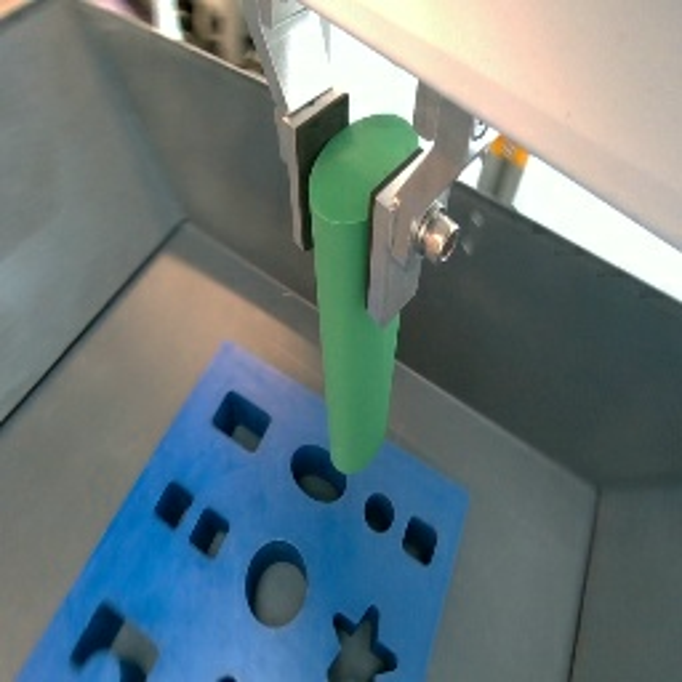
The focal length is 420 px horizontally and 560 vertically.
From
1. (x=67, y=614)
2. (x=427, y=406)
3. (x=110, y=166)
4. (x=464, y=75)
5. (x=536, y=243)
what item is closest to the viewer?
(x=464, y=75)

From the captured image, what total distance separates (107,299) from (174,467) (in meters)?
0.198

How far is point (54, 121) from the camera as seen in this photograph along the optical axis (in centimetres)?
42.0

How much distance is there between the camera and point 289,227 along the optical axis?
1.402 ft

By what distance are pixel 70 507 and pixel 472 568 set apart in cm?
34.2

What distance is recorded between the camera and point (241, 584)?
0.939 ft

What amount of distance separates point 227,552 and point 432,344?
0.230 metres

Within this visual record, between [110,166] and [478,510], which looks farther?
[110,166]

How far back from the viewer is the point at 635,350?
0.311m

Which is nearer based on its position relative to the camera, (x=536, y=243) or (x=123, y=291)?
(x=536, y=243)

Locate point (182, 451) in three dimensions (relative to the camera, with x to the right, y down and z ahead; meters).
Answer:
(-0.118, 0.065, 0.325)

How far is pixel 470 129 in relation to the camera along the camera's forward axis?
9.3cm

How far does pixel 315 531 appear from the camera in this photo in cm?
30.4

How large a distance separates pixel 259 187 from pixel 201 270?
0.104m

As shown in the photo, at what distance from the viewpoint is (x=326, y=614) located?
0.281 meters

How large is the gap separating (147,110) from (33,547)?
33.7 centimetres

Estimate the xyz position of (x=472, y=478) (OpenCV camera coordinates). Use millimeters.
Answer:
(127, 94, 378)

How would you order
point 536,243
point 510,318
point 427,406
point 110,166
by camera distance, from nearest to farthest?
point 536,243, point 510,318, point 427,406, point 110,166

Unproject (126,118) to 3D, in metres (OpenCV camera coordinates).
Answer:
(-0.232, -0.187, 0.462)

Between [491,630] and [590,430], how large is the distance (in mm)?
153

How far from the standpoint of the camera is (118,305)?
44.2 cm

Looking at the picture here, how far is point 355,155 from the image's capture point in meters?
0.134

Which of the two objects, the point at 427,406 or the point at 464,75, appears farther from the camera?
the point at 427,406
